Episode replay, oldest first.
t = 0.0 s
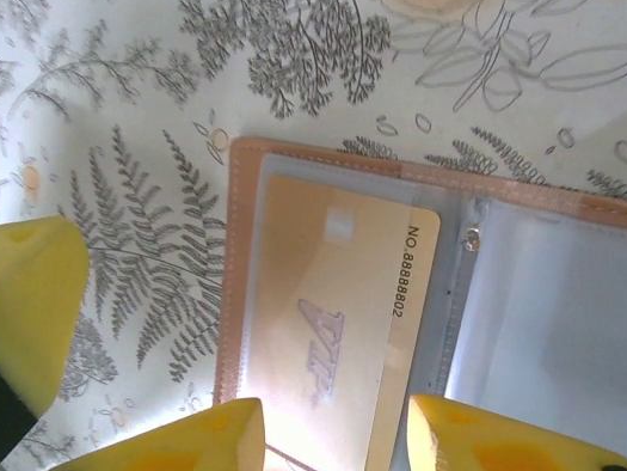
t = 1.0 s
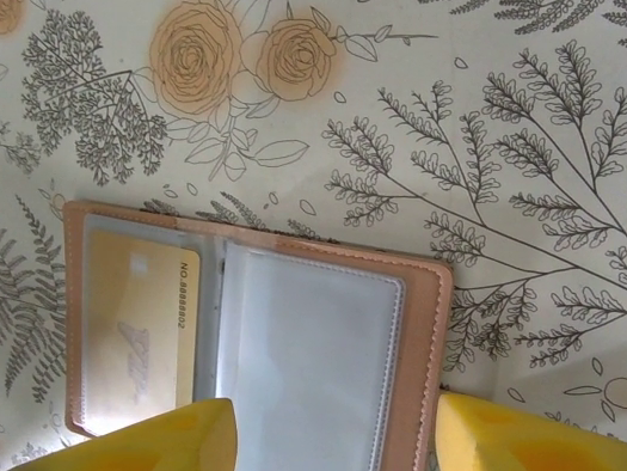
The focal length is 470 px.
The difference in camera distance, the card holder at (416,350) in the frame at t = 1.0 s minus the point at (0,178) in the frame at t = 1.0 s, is -8.0 cm.
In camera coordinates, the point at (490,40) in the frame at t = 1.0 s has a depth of 12.8 cm.
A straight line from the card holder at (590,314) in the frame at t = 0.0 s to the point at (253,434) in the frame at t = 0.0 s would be 8.0 cm long.
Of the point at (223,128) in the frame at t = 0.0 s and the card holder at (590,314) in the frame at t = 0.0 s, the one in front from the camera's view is the card holder at (590,314) in the frame at t = 0.0 s.
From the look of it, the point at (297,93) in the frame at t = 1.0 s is 15.4 cm from the camera.
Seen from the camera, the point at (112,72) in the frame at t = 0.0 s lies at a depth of 18.6 cm.
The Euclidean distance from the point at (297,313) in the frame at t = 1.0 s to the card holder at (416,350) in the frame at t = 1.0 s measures 4.1 cm.
